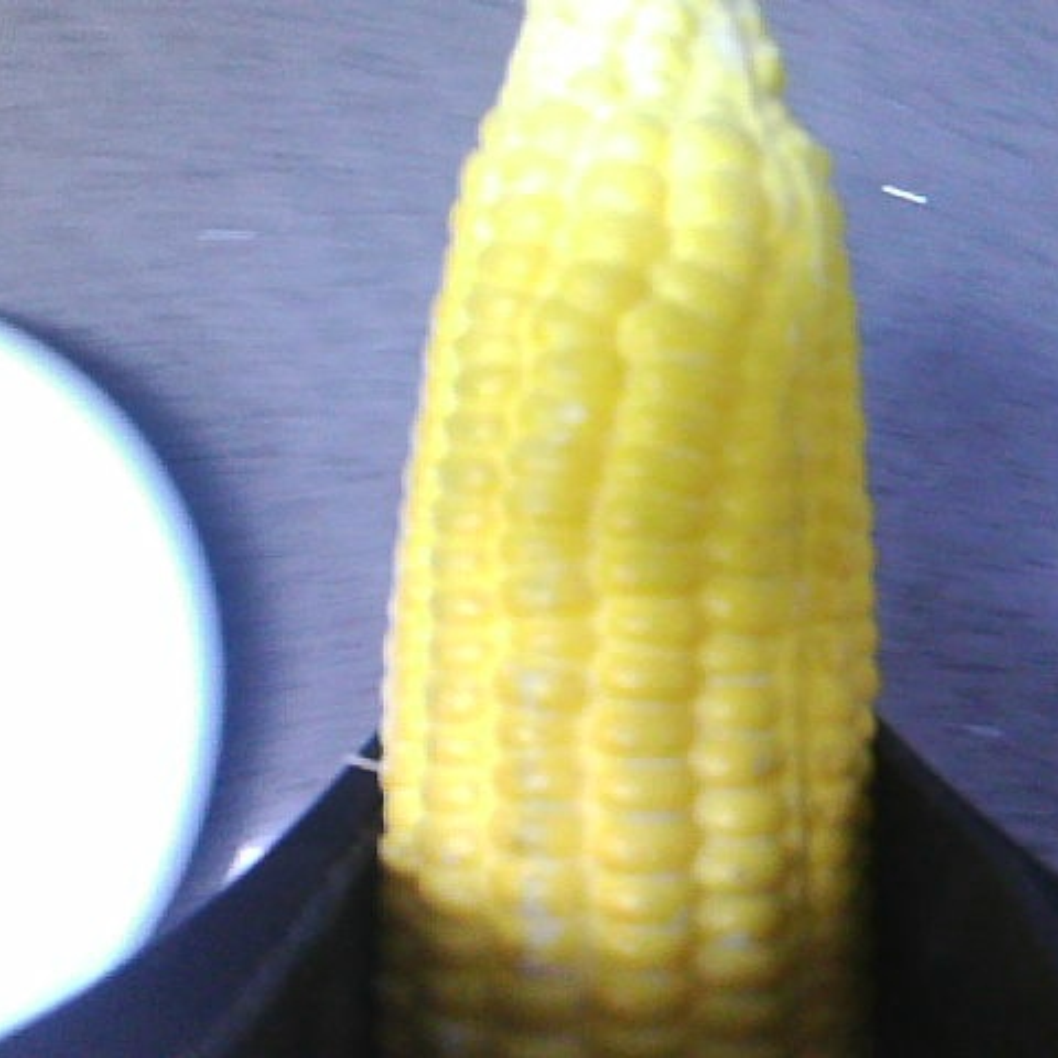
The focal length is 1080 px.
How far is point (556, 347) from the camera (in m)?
0.08
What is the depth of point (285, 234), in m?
0.27
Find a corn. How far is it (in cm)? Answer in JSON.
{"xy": [629, 693], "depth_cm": 7.7}
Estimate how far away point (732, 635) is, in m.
0.08
